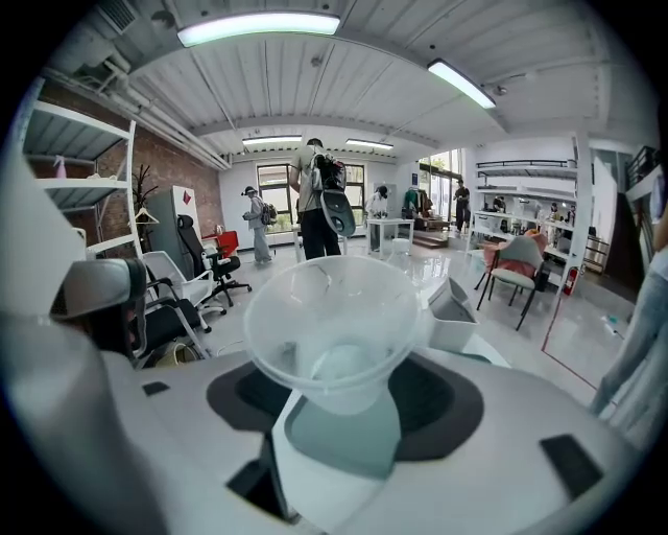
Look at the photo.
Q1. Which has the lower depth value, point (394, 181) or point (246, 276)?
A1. point (246, 276)

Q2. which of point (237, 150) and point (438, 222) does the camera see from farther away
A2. point (438, 222)

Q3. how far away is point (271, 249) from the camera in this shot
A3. 4.47 m

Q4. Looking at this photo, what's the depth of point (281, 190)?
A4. 4.46 m

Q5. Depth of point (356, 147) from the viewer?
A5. 4.04 m

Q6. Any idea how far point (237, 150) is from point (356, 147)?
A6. 3.37 m

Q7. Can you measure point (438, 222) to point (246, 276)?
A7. 5.76 m

